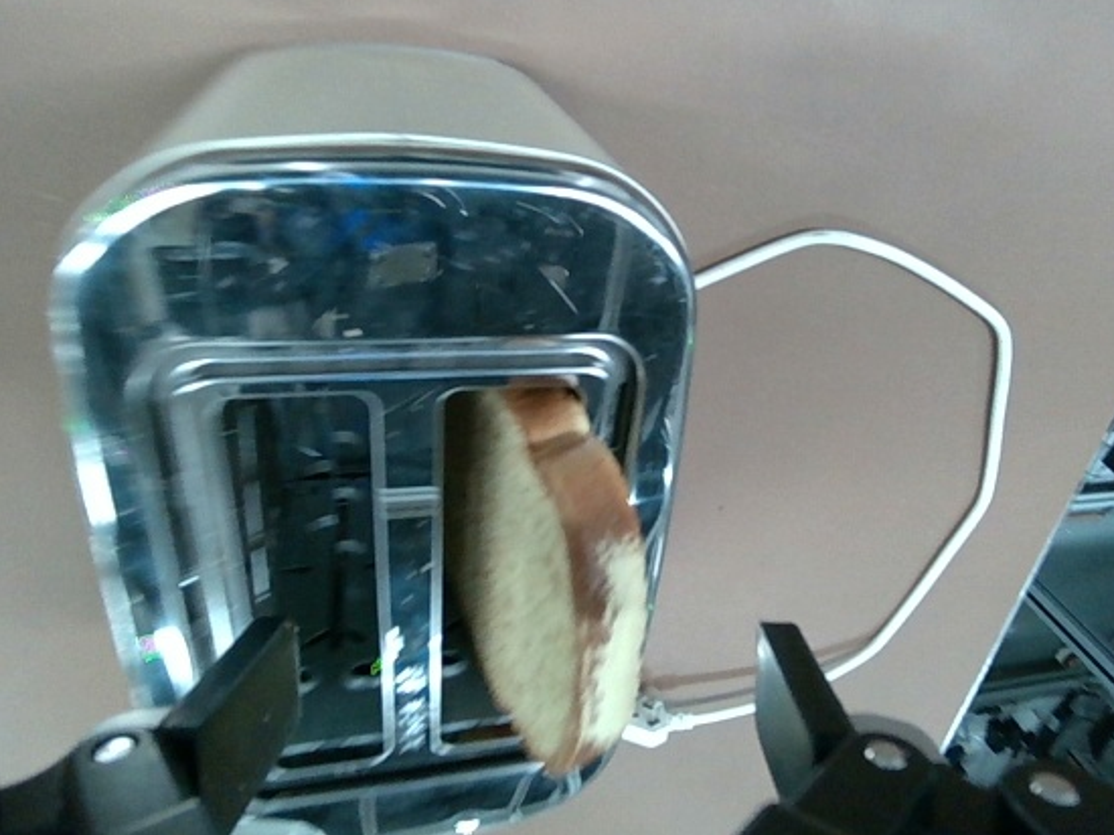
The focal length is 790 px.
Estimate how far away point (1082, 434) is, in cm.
53.0
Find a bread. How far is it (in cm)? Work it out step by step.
Pixel: (541, 572)
Edge pixels: (500, 388), (598, 754)
Apparent size = sqrt((598 - 500)^2 + (754 - 388)^2) = 379 px
Physical size ≈ 9.5 cm
Distance from the camera = focal length * physical size / apparent size = 790 * 9.5 / 379 = 19.8 cm
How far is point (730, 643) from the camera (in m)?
0.548
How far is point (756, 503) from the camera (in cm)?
48.8
